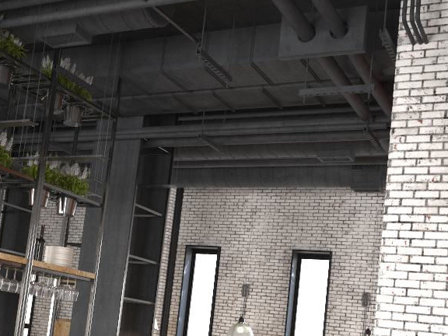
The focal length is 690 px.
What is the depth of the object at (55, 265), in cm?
818.1
